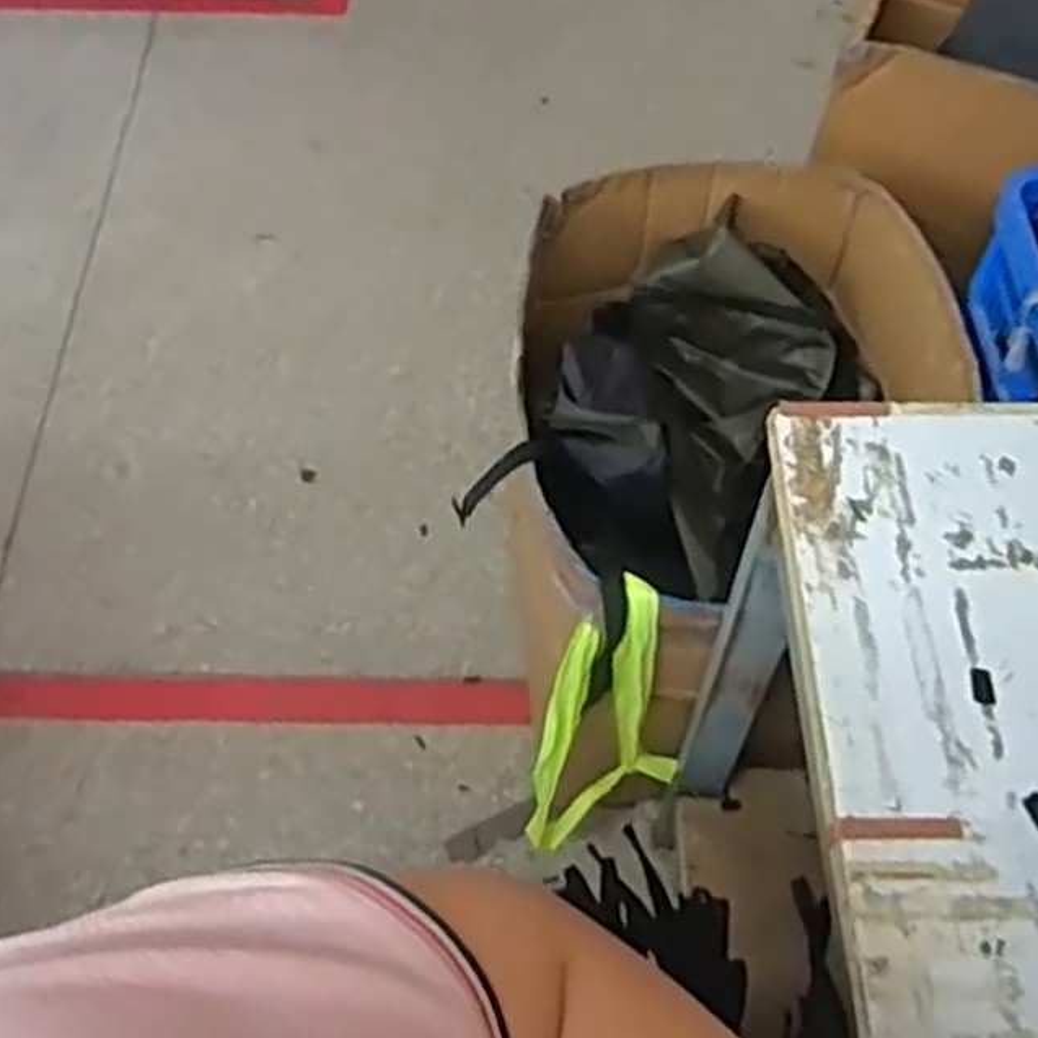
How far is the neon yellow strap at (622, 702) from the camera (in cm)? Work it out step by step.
Opposite edges: (622, 575), (577, 831)
True size: about 23.9 cm
Size in pixels = sqrt((622 - 577)^2 + (831 - 575)^2) = 260 px
Focal length: about 1160 px
Distance from the camera = focal length * true size / size in pixels = 1160 * 23.9 / 260 = 106.6 cm
